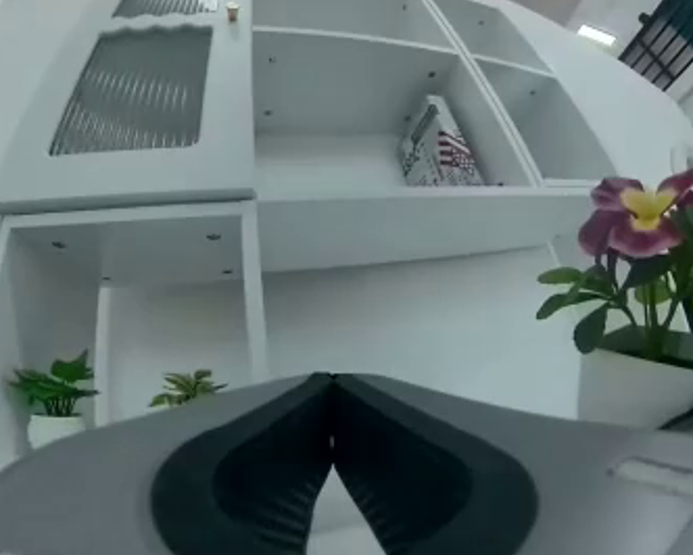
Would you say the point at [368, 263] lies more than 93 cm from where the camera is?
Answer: Nope.
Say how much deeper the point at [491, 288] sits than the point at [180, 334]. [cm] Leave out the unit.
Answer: 13.5
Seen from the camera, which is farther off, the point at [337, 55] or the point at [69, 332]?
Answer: point at [337, 55]
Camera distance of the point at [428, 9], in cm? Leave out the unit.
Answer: 53.3
